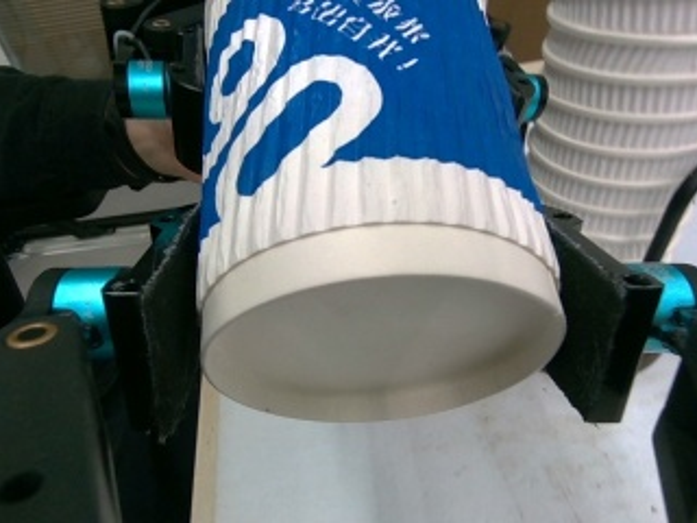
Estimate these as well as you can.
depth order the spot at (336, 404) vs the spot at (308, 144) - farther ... the spot at (336, 404)
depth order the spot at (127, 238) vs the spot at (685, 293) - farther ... the spot at (127, 238)
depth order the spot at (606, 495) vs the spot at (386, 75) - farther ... the spot at (606, 495)
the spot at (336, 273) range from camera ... 6.5 centimeters
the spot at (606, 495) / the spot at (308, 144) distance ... 22.8 centimeters
